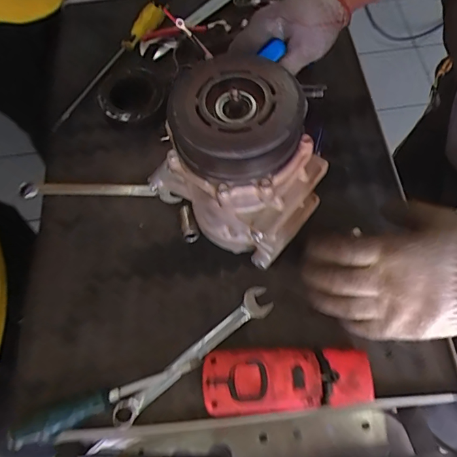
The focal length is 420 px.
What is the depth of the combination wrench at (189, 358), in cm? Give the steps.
Edges: (112, 414), (266, 289)
True size across the line of sight ≈ 21.0 cm
Apparent size = √((266 − 112)² + (414 − 289)²) = 198 px
Depth = focal length × true size ÷ apparent size = 420 × 21.0 ÷ 198 = 44.5 cm
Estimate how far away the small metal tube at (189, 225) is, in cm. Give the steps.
Edges: (181, 205), (195, 242)
True size across the line of sight ≈ 4.8 cm
Apparent size = √((195 − 181)² + (242 − 205)²) = 40 px
Depth = focal length × true size ÷ apparent size = 420 × 4.8 ÷ 40 = 50.4 cm
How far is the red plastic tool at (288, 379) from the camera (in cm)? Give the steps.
Edges: (202, 384), (371, 372)
True size across the line of sight ≈ 16.9 cm
Apparent size = √((371 − 202)² + (384 − 372)²) = 169 px
Depth = focal length × true size ÷ apparent size = 420 × 16.9 ÷ 169 = 42.0 cm
